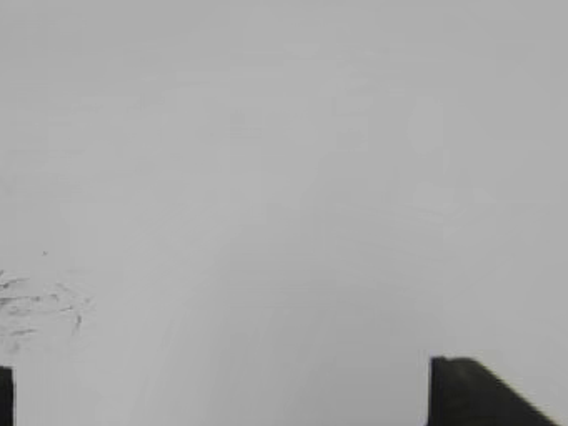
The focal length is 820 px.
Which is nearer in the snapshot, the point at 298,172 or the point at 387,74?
the point at 298,172

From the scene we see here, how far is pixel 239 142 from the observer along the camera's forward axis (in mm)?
477

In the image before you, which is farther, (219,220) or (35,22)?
(35,22)

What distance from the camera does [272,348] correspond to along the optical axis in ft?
1.28

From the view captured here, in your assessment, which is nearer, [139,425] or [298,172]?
[139,425]

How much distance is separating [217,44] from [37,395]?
0.26 meters

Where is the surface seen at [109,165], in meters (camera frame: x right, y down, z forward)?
(-0.099, -0.027, 0.460)

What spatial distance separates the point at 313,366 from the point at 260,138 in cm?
15.3

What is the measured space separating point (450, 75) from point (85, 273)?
261 mm

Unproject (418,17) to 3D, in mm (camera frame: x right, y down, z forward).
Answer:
(89, -130, 559)

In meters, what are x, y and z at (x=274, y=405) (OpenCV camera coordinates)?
(-0.005, 0.088, 0.371)

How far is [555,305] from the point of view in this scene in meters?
0.42

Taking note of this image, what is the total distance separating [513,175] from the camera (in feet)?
1.54

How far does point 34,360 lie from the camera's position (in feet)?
1.24

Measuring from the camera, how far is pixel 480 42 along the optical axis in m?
0.55

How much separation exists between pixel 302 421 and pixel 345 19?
29.3 centimetres

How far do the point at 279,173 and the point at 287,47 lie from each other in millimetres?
110

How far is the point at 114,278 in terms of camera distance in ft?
1.35

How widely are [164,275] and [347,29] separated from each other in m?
0.23

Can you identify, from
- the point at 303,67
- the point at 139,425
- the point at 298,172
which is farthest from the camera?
the point at 303,67

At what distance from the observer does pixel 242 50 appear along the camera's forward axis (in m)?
0.53

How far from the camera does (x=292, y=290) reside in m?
0.41

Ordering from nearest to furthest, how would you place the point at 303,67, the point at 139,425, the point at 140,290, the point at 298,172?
the point at 139,425, the point at 140,290, the point at 298,172, the point at 303,67
